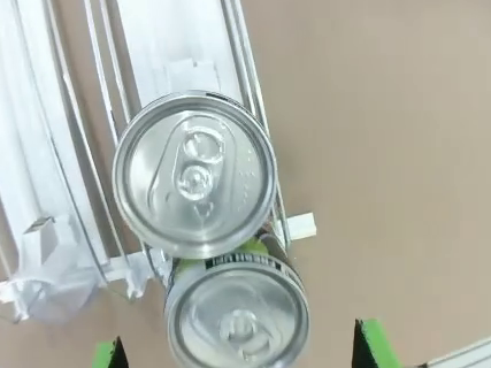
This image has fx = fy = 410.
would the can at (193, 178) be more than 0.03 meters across Yes.
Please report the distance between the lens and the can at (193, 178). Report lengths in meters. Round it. 0.13 meters.
